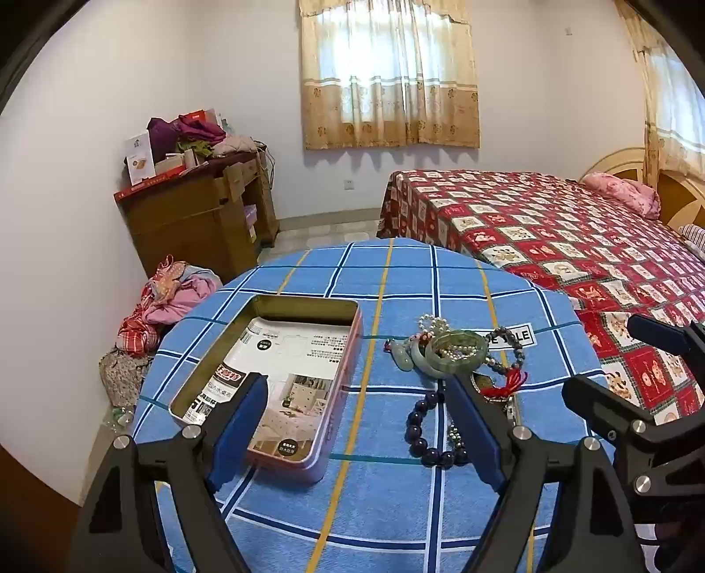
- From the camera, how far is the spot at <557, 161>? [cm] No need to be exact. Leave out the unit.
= 193
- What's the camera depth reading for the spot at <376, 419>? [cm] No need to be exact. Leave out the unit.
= 24
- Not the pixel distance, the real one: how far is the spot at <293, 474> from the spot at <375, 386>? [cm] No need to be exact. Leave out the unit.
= 12
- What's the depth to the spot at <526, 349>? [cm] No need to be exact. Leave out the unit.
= 27
